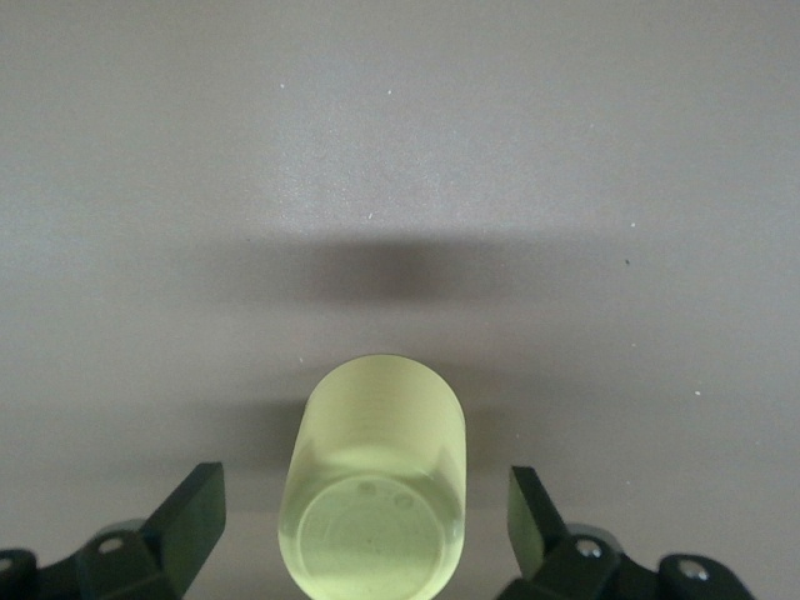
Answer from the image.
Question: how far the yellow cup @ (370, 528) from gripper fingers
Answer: Roughly 25 mm

